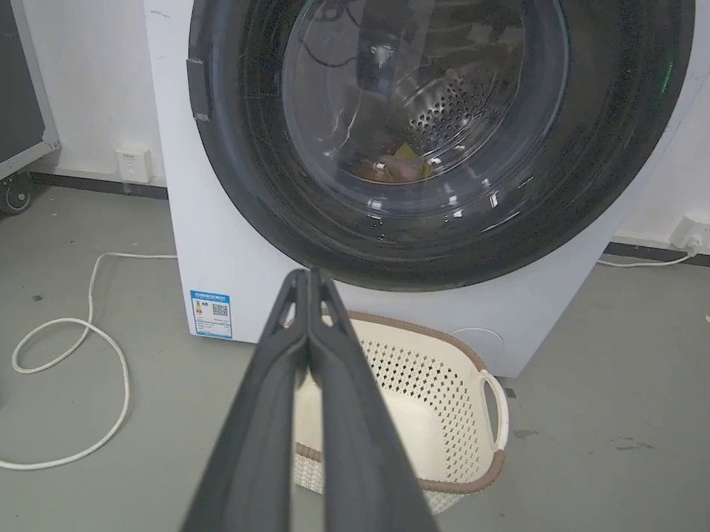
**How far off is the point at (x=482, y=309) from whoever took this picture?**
Approximately 59.8 cm.

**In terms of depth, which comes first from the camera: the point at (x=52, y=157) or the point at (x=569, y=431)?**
Closer: the point at (x=569, y=431)

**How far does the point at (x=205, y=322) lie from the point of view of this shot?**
That's 63.1 cm.

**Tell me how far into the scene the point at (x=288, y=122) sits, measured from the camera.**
Estimated at 43.4 cm.

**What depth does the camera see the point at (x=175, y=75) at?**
It's about 38.8 cm away.

